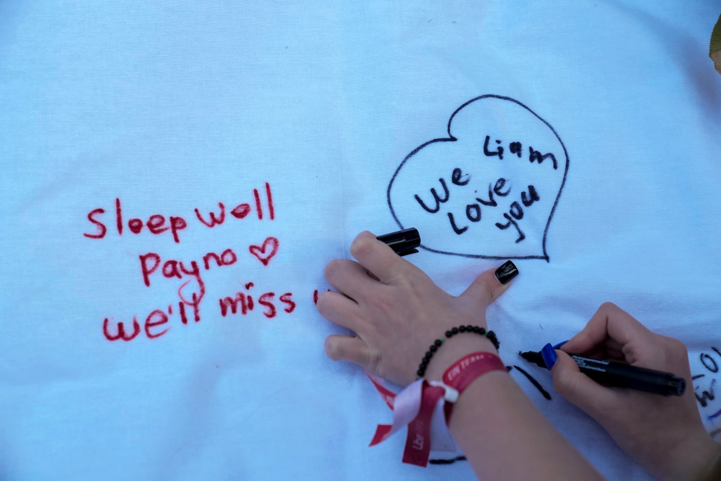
> am i right that the surface at (649, 134) is further from camera than the beaded bracelet at (450, 335)
True or false?
True.
> What's the distance from my viewpoint to the surface at (264, 84) (cm)? Reply in plain English.
The depth of the surface at (264, 84) is 51 cm.
> Identify whichever of the red fabric wristband at (468, 373) and the surface at (659, 297) lies farther from the camera. Reply in plain English.
Of the two, the red fabric wristband at (468, 373) and the surface at (659, 297), the farther is the surface at (659, 297).
